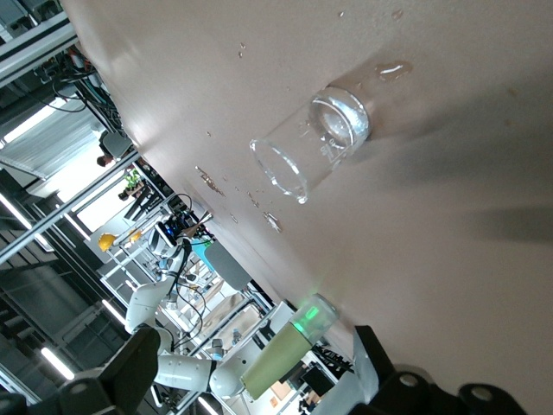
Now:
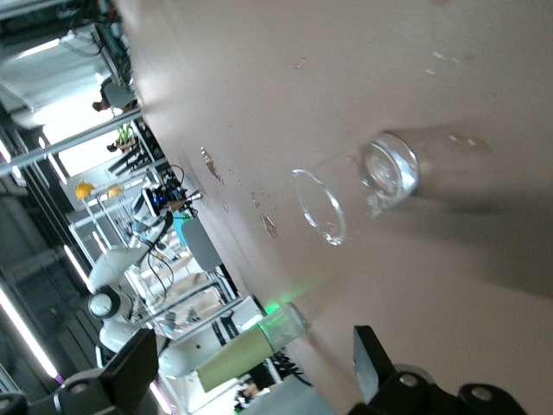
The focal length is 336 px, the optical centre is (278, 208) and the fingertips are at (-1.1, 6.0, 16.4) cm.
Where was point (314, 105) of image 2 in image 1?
[266, 85]
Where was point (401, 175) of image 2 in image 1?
[350, 123]
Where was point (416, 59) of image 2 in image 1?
[330, 5]
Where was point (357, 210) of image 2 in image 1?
[315, 165]
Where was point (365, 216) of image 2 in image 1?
[325, 168]
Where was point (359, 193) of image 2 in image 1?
[315, 149]
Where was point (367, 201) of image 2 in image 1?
[321, 153]
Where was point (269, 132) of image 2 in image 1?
[242, 128]
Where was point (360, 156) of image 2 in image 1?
[313, 117]
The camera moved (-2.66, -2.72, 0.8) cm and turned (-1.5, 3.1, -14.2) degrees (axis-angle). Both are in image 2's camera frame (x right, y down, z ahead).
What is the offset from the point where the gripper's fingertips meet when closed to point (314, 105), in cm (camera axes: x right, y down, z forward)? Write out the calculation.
Same point in image 1: (266, 85)
Lens distortion: small
Corrected for the turn = (266, 85) rotated by (1.5, -3.1, 14.2) degrees = (280, 73)
Shift in x = 280 - 314 = -34 px
Pixels from centre = 280 - 278 = 2 px
Depth = (focal length * move right - pixels from centre * move ahead) / shift = (336 * (-2.66) - 2 * 0.8) / (-34) = (-893.76 - 1.6) / (-34) = -895.36 / (-34) = 26.3 cm
Right of the camera = (x - centre x) * depth / focal length = (314 - 278) * 26.3 / 336 = 2.8 cm
Down from the camera = (y - centre y) * depth / focal length = (105 - 208) * 26.3 / 336 = -8.1 cm
Offset = (right, down, depth) - fingertips = (2.8, -8.1, 26.3) - (-1.1, 6.0, 16.4) = (3.9, -14.1, 9.9) cm
Is that point where the fingertips would close? no
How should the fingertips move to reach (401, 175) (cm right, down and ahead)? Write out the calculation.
Same point in image 1: (350, 123)
Lens distortion: small
Corrected for the turn = (350, 123) rotated by (1.5, -3.1, 14.2) degrees = (351, 133)
Shift in x = 351 - 401 = -50 px
Pixels from centre = 351 - 278 = 73 px
Depth = (focal length * move right - pixels from centre * move ahead) / shift = (336 * (-2.66) - 73 * 0.8) / (-50) = (-893.76 - 58.4) / (-50) = -952.16 / (-50) = 19.0 cm
Right of the camera = (x - centre x) * depth / focal length = (401 - 278) * 19.0 / 336 = 7.0 cm
Down from the camera = (y - centre y) * depth / focal length = (175 - 208) * 19.0 / 336 = -1.9 cm
Offset = (right, down, depth) - fingertips = (7.0, -1.9, 19.0) - (-1.1, 6.0, 16.4) = (8.1, -7.9, 2.6) cm
Is that point where the fingertips would close? no
